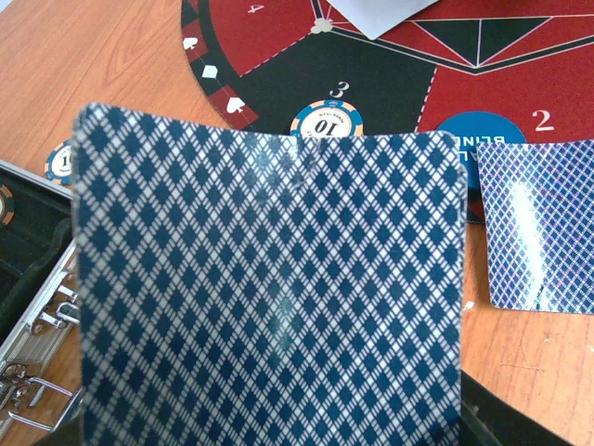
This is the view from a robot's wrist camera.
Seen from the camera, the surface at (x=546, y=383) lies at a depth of 5.9in.
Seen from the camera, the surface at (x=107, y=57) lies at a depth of 12.0in.
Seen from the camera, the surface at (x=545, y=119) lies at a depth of 7.7in.
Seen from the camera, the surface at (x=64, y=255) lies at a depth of 7.4in.
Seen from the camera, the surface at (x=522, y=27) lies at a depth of 8.8in.
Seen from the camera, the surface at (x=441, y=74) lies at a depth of 8.7in.
